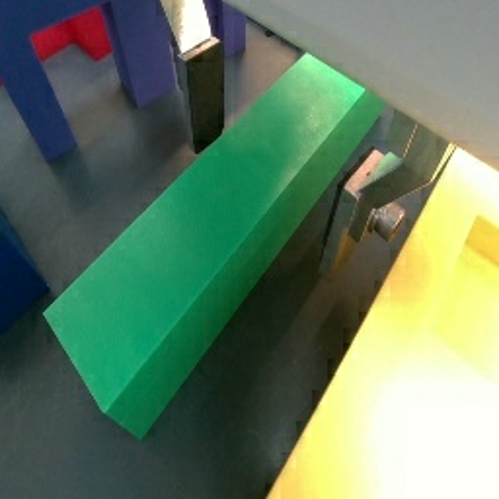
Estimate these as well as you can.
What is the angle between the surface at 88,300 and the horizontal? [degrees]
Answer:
about 0°
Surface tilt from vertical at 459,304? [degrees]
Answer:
about 78°
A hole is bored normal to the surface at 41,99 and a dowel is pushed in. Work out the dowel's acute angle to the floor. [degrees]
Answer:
about 5°
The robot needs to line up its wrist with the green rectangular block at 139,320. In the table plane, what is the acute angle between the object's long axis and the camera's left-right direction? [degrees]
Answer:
about 49°
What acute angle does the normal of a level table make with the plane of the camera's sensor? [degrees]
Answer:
about 56°
